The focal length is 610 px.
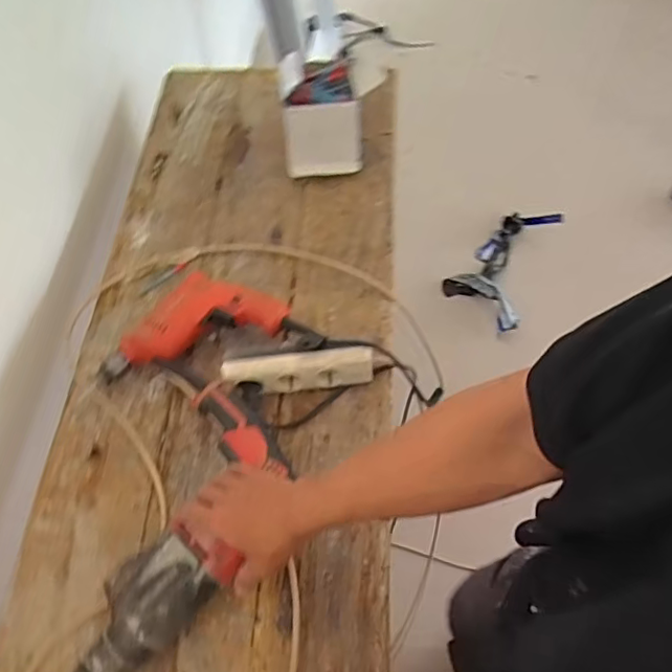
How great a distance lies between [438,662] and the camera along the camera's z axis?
127.8 cm

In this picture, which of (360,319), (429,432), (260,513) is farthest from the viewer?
(360,319)

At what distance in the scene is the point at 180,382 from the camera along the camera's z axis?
2.568 ft

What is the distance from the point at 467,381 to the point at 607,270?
565mm

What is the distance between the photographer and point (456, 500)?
481 millimetres

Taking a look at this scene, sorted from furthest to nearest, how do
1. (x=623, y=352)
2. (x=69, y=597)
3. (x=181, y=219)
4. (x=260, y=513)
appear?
(x=181, y=219) → (x=69, y=597) → (x=260, y=513) → (x=623, y=352)

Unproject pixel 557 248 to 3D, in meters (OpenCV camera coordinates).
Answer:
(0.655, -0.257, 1.864)

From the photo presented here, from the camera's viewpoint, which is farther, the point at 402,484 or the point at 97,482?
the point at 97,482

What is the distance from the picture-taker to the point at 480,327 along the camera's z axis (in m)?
1.700

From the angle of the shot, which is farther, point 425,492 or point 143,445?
point 143,445

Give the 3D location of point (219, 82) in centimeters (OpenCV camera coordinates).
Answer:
(-21.9, -47.2, 114.7)

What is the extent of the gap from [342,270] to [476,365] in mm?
822

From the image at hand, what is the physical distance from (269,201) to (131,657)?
2.270ft

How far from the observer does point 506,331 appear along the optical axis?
168.3 centimetres

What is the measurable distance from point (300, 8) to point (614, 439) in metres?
2.438

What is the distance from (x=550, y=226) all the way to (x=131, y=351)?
1481mm

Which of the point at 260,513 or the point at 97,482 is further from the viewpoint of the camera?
the point at 97,482

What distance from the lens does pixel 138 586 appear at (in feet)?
2.011

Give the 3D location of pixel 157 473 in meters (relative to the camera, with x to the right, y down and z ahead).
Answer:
(-0.220, 0.170, 0.730)

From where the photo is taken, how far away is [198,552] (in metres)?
0.624

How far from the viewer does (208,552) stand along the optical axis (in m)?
0.617

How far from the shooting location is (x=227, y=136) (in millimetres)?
1076

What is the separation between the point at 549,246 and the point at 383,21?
1.327 metres
